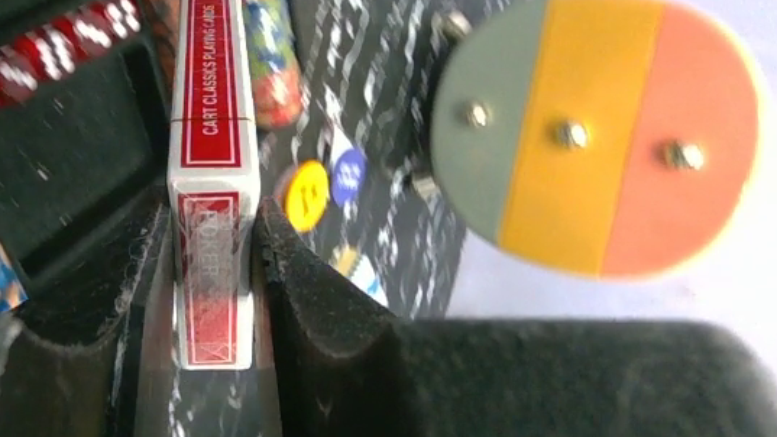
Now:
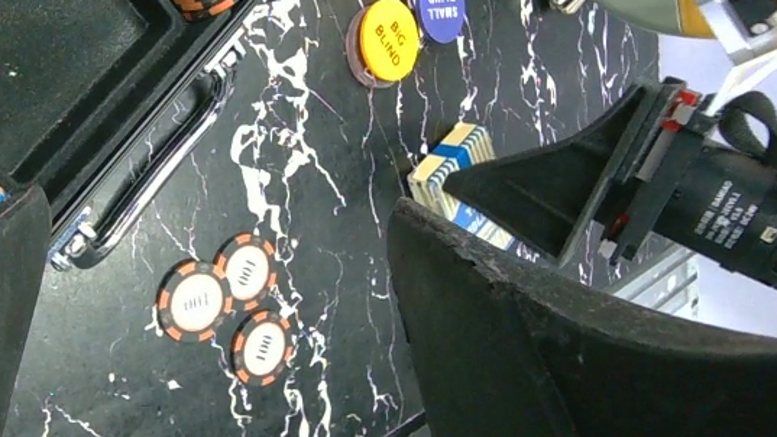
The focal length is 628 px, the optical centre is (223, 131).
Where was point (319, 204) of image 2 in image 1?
hidden
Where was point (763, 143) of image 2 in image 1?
hidden
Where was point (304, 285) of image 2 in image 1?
[186, 387]
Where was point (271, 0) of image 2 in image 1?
hidden
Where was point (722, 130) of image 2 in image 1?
hidden
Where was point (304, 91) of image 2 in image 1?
hidden
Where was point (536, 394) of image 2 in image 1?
on the gripper
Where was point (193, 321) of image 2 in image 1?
hidden
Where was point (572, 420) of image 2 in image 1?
on the gripper
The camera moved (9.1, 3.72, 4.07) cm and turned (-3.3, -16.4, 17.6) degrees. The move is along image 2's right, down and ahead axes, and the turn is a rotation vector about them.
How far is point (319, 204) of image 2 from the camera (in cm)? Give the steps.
In image 1: hidden, so can't triangulate
Depth ≈ 35.7 cm
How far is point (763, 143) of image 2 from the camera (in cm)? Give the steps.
In image 1: hidden, so can't triangulate
Depth ≈ 30.5 cm
